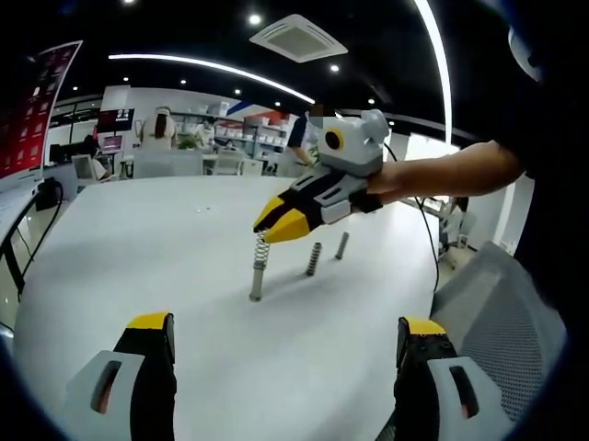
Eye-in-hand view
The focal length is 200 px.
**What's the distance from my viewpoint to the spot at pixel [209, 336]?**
7 inches

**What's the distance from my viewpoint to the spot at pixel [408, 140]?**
172 inches

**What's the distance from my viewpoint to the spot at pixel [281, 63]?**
126 inches

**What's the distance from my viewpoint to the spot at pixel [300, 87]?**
167 inches

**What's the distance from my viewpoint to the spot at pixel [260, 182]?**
44 inches

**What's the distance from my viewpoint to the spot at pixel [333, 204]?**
8 inches

